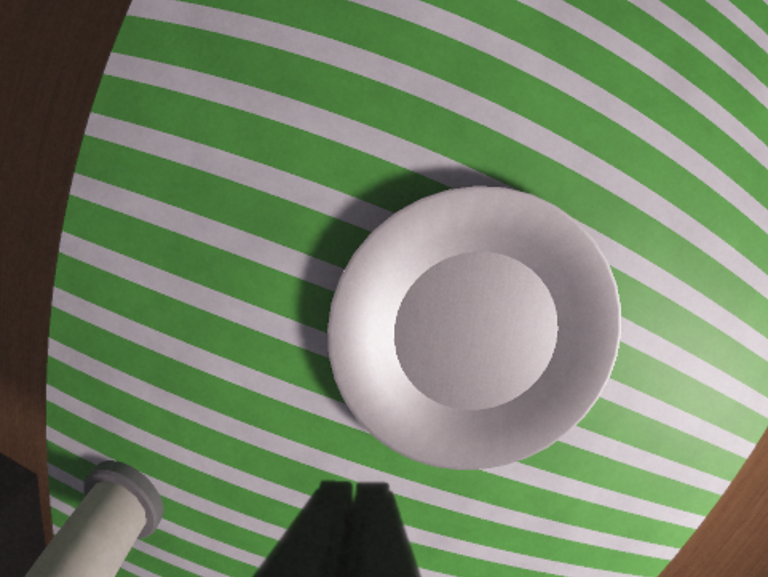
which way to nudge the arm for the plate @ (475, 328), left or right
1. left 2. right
2
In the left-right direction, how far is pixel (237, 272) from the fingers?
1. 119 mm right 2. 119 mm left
2
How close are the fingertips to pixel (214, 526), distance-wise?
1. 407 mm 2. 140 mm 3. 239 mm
1
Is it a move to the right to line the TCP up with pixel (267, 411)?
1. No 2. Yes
1
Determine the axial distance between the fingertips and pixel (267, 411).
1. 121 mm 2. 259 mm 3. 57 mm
2
